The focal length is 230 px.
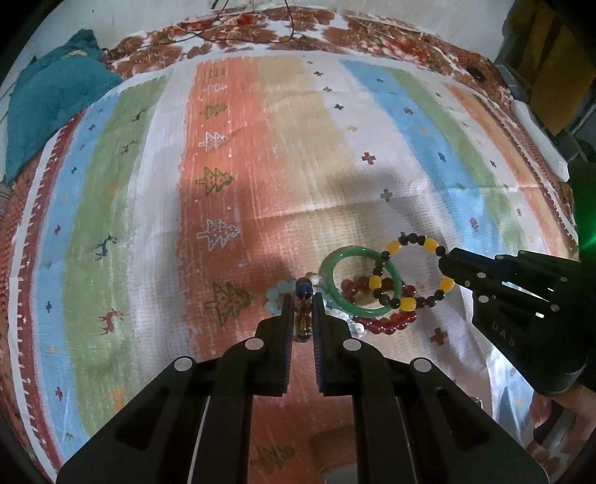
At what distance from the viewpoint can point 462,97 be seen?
447mm

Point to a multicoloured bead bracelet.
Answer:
(303, 315)

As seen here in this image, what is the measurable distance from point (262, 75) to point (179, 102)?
0.155 metres

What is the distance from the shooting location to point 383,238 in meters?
0.230

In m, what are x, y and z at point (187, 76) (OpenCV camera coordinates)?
(-0.221, -0.327, 0.310)

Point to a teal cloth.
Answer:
(48, 108)

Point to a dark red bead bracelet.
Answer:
[387,322]

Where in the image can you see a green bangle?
(360,277)

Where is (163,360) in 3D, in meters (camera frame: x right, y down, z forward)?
(-0.122, 0.101, 0.156)

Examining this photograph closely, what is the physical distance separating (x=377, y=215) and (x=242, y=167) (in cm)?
15.9

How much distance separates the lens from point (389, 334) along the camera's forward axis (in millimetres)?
192

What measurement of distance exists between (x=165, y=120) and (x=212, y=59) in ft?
0.756

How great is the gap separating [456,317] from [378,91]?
0.406 m

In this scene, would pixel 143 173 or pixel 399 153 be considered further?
pixel 399 153

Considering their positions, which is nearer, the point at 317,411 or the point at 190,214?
the point at 317,411

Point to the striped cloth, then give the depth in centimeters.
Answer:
(261, 168), 24.6 centimeters

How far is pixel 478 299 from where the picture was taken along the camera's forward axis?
102 millimetres

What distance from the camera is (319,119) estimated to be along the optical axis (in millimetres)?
288

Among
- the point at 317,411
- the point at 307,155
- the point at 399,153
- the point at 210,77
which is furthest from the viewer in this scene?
the point at 210,77

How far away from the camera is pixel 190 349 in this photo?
0.537 feet

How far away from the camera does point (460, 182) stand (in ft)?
0.924

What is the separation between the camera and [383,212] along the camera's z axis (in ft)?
0.794
